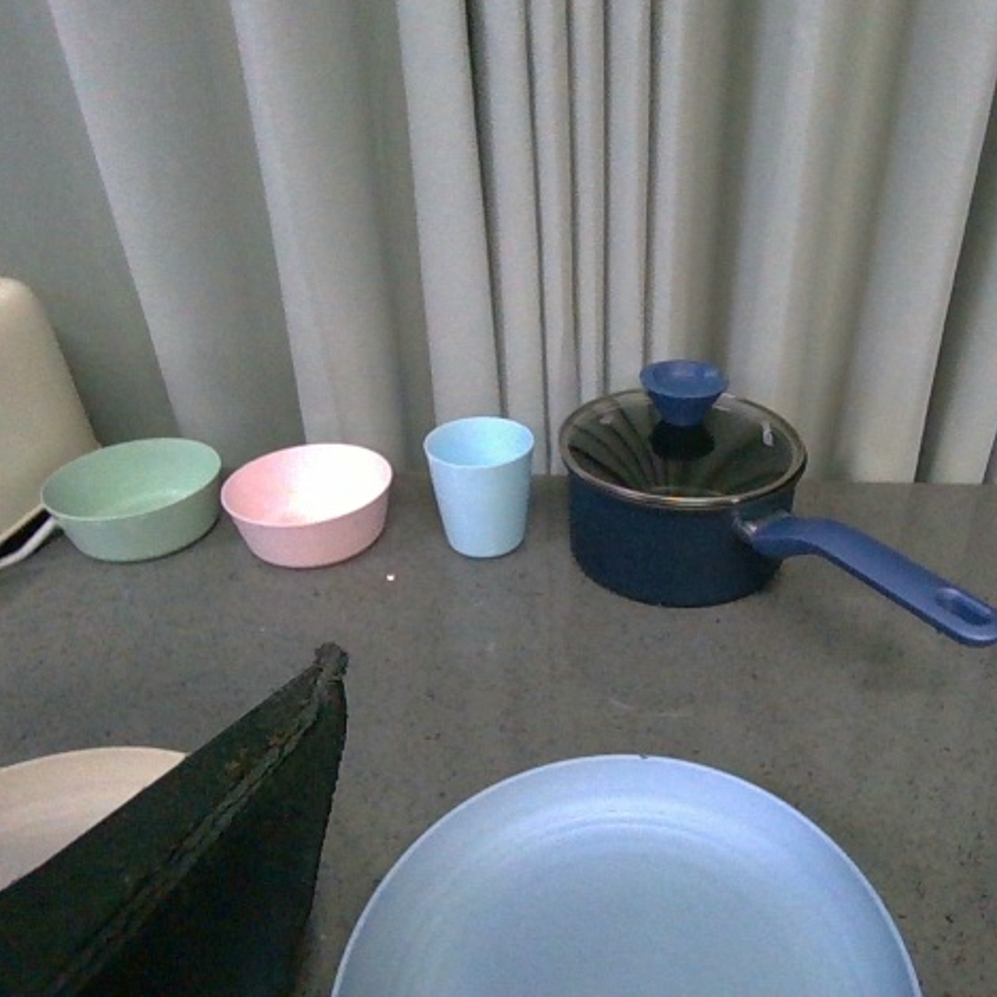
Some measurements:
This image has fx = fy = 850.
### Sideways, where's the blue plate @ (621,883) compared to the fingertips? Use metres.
0.008 m left.

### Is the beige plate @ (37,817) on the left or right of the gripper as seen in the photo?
Left.

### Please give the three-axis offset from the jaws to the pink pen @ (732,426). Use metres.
Not in frame.

